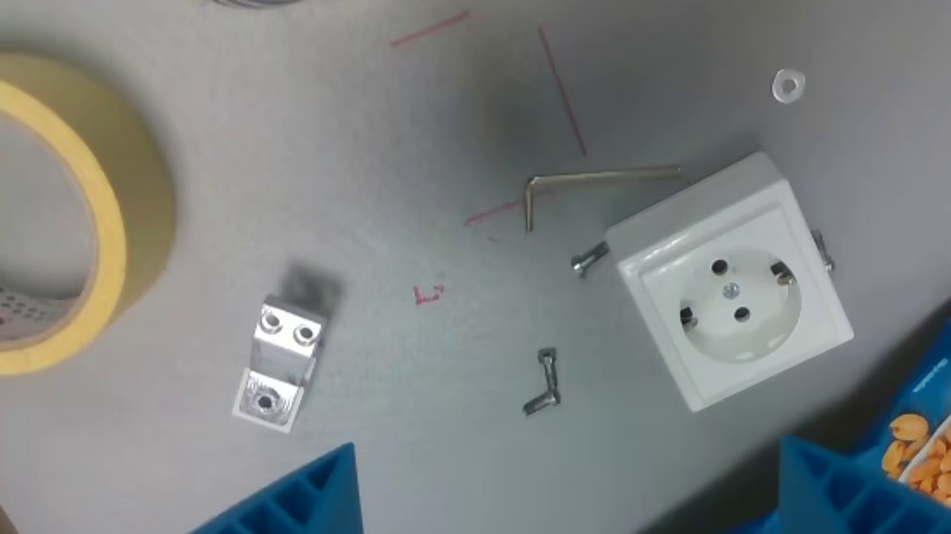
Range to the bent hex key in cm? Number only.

38.2

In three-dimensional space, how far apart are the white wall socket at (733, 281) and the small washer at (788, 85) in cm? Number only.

7.3

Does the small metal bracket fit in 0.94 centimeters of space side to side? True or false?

False

